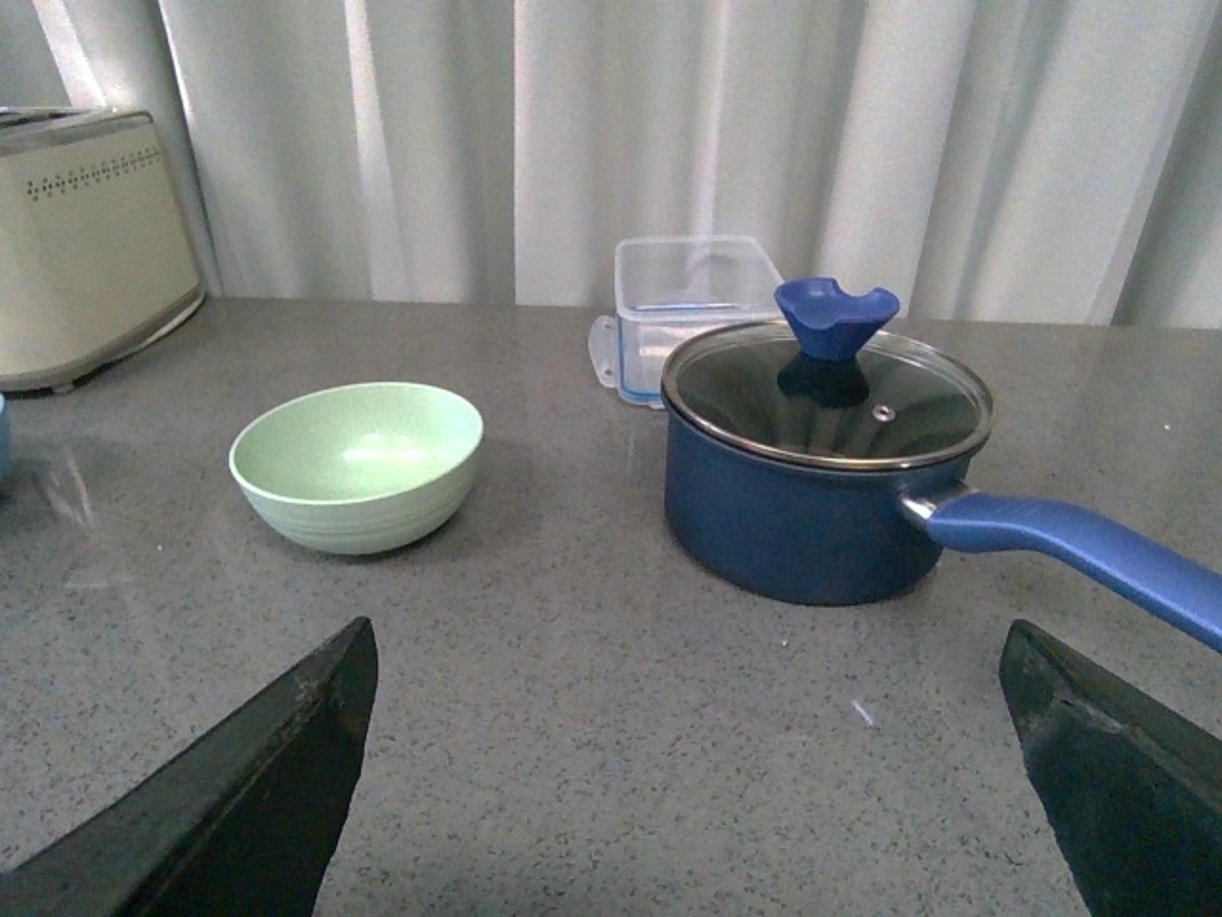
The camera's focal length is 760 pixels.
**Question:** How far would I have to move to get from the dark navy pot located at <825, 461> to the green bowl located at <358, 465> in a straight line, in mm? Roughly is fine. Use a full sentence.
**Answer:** The vector from the dark navy pot located at <825, 461> to the green bowl located at <358, 465> has a length of 288 mm.

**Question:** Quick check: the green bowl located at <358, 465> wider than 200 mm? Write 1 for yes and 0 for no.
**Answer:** 0

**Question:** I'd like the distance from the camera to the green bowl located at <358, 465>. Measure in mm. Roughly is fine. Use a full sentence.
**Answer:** The depth of the green bowl located at <358, 465> is 474 mm.

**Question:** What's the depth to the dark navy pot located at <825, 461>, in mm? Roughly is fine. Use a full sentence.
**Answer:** Measured from the camera, the dark navy pot located at <825, 461> is 336 mm away.

